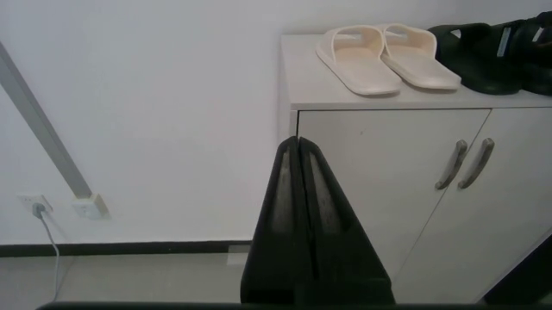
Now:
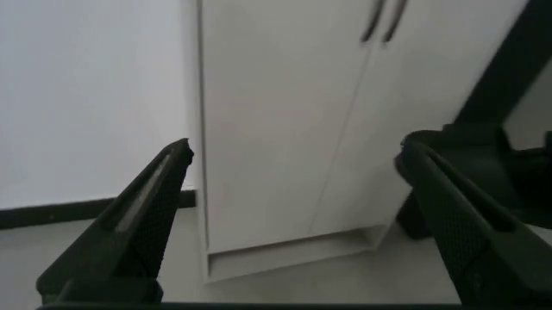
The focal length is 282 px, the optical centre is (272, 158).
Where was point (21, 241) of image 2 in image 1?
[149, 264]
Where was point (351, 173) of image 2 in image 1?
[421, 268]
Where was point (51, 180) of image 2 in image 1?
[173, 225]
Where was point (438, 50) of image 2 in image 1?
[521, 187]
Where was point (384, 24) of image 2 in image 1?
[461, 176]
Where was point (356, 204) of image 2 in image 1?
[425, 288]
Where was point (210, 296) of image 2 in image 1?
out of view
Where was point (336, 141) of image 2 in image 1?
[408, 247]
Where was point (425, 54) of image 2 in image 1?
[505, 191]
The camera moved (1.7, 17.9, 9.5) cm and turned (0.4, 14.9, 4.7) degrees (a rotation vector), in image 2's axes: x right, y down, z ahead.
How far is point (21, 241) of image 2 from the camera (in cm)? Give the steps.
Same point in image 1: (149, 264)
Lens distortion: small
Without the rotation = (149, 264) rotated by (-0.4, -14.9, -4.7) degrees = (59, 299)
Shift in y = 299 - 241 = 58 px
Pixels from centre = 299 - 158 = 141 px
Depth = (focal length * move down - pixels from centre * move ahead) / shift = (282 * 17.9 - 141 * 9.5) / 58 = (5047.8 - 1339.5) / 58 = 3708.3 / 58 = 63.9 cm
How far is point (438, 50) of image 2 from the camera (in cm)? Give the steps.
Same point in image 1: (521, 187)
Lens distortion: too large to triangulate
Depth ≈ 40.1 cm
